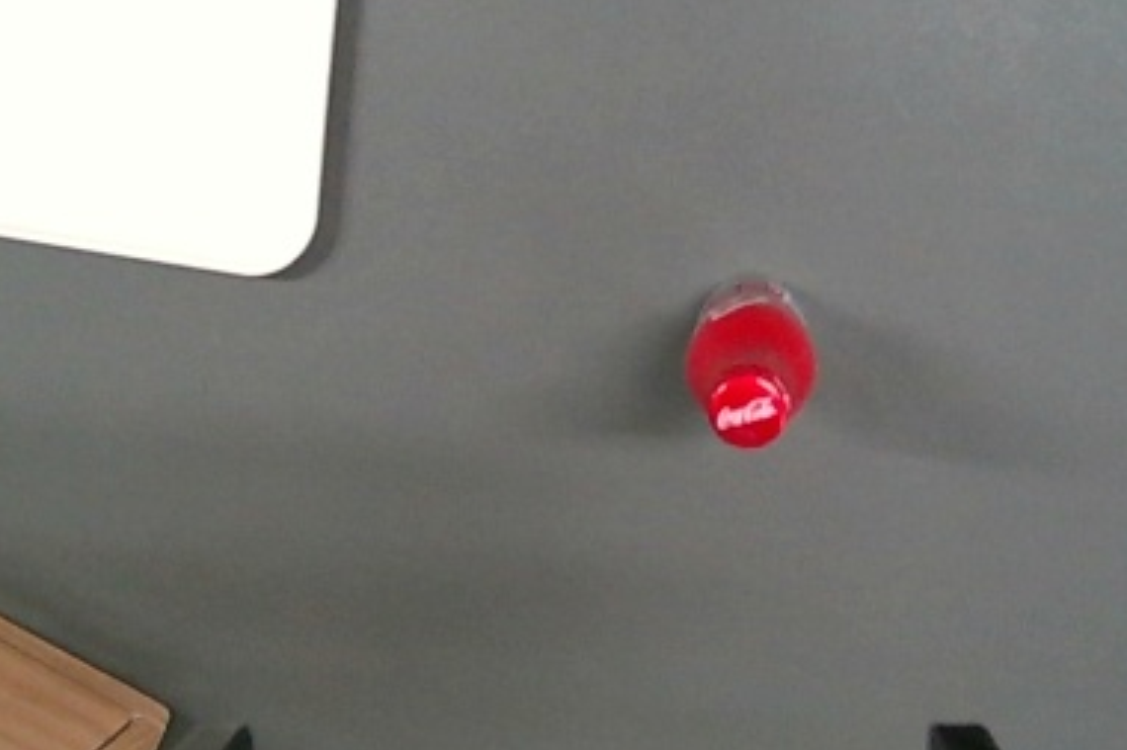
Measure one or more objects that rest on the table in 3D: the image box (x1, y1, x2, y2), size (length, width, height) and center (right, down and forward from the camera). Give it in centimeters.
1. red Coca-Cola bottle: [685, 279, 819, 451], [4.5, 4.1, 17.9], [7.6, -1.3, 46.5] cm

